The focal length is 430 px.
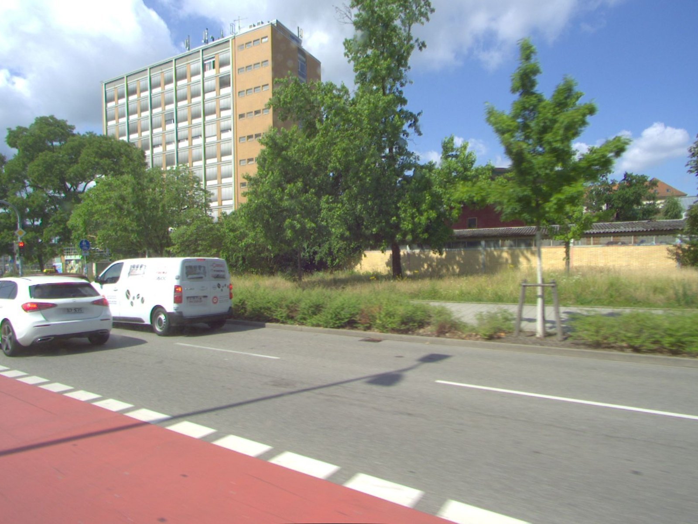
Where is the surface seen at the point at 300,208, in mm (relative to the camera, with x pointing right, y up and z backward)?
(-2325, 2429, -20263)

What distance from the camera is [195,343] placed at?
9.13 metres

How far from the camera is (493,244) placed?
29117 millimetres

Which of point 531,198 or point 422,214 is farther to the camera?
point 422,214

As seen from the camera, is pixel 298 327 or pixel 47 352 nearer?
pixel 47 352

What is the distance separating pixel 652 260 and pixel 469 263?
10.2 m

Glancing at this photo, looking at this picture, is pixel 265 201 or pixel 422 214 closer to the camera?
pixel 265 201

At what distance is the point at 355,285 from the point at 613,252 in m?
16.6

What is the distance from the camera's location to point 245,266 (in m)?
37.5

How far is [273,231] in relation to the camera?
19.2 meters

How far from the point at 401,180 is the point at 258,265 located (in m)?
14.3

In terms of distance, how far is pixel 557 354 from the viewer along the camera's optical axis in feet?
26.2

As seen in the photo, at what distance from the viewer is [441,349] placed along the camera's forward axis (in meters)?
8.59

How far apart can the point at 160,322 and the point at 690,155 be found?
1959 centimetres

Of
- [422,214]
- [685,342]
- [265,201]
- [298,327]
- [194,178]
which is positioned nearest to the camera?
[685,342]

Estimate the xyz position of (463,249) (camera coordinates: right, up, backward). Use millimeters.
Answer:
(7898, 842, -29978)

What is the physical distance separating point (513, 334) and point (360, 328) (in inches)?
138

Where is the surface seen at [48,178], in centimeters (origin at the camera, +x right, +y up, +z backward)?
(-3526, 939, -4907)

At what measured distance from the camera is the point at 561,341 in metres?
8.55

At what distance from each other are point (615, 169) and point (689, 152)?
479 inches

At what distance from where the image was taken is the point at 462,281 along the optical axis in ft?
62.5

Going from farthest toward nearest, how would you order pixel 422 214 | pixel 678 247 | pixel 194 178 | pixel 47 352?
pixel 194 178 → pixel 678 247 → pixel 422 214 → pixel 47 352

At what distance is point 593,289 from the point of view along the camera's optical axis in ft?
46.6
